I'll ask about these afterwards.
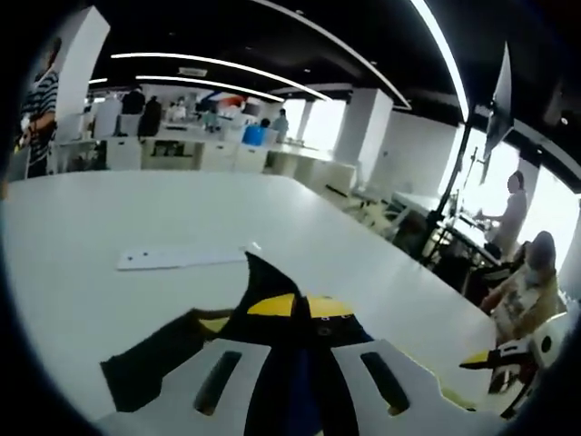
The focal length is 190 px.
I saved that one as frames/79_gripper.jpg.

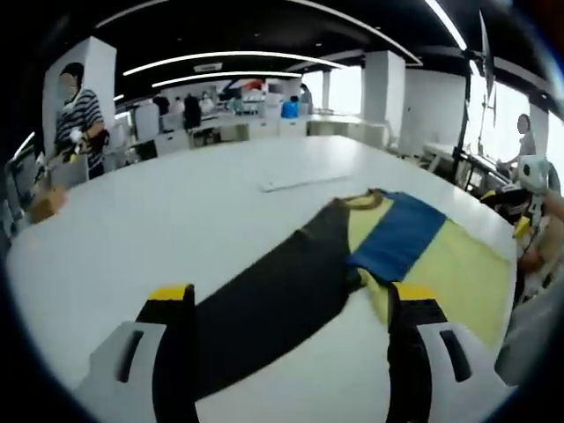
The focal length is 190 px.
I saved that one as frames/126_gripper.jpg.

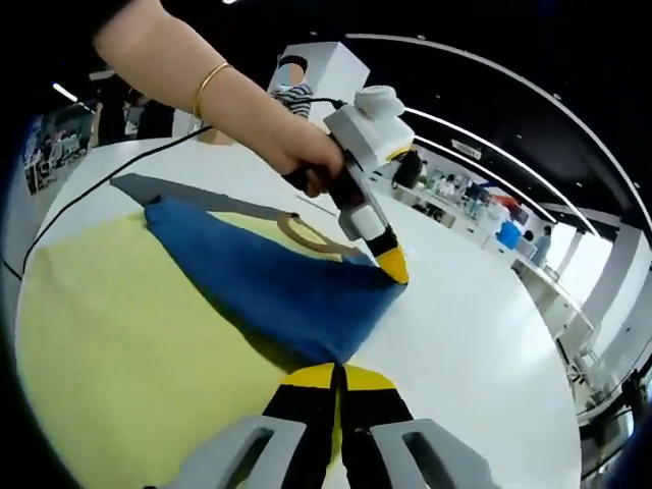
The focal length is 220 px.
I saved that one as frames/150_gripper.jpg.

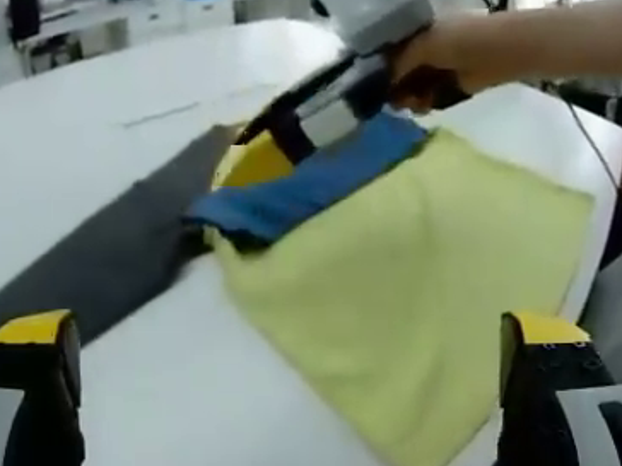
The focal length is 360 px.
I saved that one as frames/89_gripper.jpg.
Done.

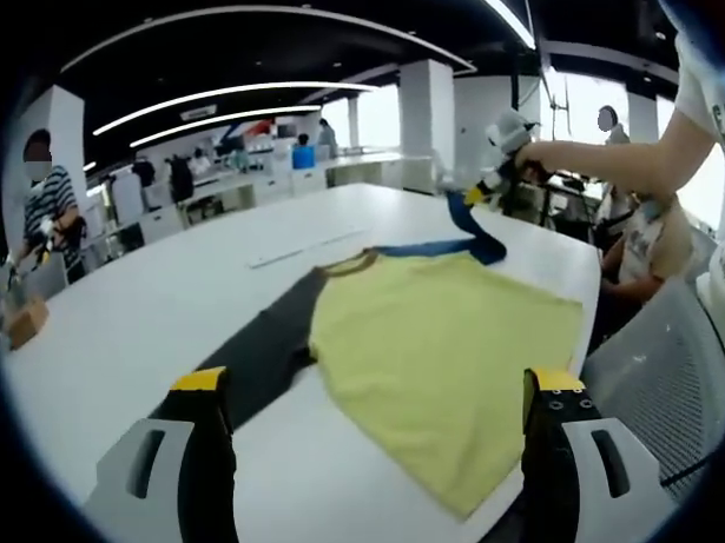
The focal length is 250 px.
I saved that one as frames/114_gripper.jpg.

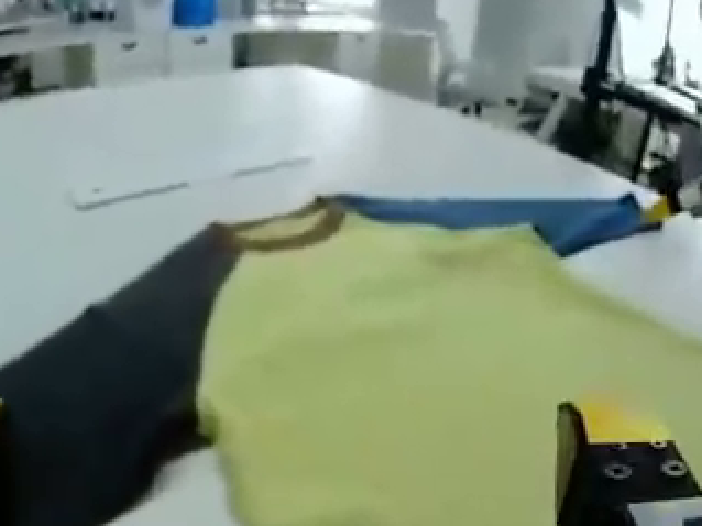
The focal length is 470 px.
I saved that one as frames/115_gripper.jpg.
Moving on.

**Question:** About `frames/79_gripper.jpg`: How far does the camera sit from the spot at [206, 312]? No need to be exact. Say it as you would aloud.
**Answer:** twenty-two centimetres

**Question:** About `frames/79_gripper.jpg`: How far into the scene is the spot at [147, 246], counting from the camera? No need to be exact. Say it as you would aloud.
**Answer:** twenty-eight centimetres

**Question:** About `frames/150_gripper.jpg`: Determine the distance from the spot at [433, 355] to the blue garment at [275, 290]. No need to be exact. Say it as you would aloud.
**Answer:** sixteen centimetres

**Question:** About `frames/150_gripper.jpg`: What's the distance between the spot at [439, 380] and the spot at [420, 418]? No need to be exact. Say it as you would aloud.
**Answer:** five centimetres

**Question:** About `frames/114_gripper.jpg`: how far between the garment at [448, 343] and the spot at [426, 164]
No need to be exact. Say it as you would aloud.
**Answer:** three hundred thirty-nine centimetres

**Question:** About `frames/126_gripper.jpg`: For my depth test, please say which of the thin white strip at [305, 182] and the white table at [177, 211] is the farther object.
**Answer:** the thin white strip

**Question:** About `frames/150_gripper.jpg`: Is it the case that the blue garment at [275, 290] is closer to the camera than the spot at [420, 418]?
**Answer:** no

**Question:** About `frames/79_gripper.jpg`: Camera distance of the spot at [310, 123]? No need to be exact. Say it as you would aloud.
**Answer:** five hundred thirty-seven centimetres

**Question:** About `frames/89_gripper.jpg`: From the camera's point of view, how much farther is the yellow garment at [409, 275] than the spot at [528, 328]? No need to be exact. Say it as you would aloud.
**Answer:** nineteen centimetres

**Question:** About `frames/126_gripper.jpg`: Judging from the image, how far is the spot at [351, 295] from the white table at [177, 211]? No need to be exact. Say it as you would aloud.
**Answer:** thirty-seven centimetres

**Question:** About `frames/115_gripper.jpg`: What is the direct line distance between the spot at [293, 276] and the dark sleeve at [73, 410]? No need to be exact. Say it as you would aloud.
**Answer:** nineteen centimetres

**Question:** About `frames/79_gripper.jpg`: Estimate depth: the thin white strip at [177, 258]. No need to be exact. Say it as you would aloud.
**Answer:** twenty-nine centimetres

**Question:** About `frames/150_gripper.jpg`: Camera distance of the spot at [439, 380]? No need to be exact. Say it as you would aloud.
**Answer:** sixteen centimetres

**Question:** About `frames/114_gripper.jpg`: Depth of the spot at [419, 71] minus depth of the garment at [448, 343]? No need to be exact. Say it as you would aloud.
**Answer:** two hundred eighty-five centimetres

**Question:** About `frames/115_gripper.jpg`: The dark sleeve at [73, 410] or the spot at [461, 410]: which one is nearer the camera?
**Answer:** the dark sleeve at [73, 410]

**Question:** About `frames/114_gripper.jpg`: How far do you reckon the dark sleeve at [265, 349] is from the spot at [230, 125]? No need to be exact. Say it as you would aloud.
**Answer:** six hundred thirty-seven centimetres

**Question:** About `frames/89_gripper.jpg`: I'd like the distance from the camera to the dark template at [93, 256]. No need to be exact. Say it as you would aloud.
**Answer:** twenty-eight centimetres

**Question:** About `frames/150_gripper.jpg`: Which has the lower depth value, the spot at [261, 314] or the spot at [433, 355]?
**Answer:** the spot at [261, 314]

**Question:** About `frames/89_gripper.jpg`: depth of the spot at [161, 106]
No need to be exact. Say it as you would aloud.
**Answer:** fifty-two centimetres

